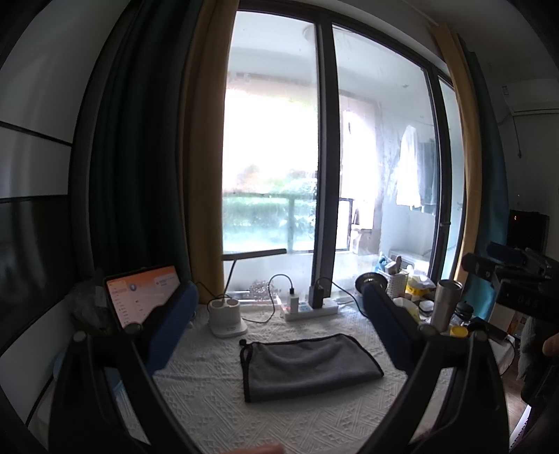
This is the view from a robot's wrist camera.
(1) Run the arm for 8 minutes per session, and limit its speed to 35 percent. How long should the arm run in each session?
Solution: 8 minutes
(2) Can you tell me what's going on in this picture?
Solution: Black robot arms surround a covered table by tall windows, with a dark grey cloth laid flat in the middle and various items around it.
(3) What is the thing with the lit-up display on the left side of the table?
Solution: A screen
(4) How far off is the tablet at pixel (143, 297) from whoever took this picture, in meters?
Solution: About 0.460 meters from the camera.
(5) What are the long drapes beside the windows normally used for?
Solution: Blocking light and giving privacy
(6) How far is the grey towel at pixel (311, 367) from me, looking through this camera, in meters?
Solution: Looks like 0.399 meters.
